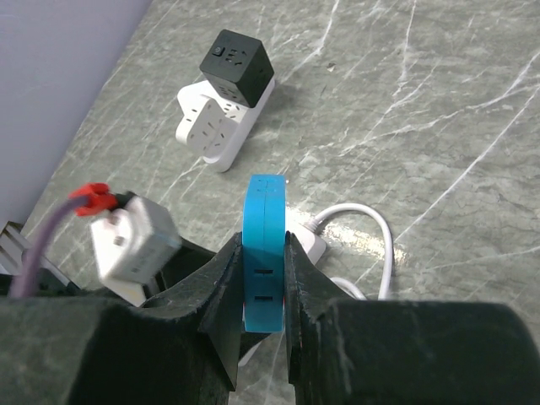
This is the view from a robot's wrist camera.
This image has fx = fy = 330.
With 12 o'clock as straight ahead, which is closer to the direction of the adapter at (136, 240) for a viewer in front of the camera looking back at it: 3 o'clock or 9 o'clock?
3 o'clock
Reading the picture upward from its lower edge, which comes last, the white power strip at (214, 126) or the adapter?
the white power strip
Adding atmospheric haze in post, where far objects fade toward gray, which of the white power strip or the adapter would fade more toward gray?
the white power strip
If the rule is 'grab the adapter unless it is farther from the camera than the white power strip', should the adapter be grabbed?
yes
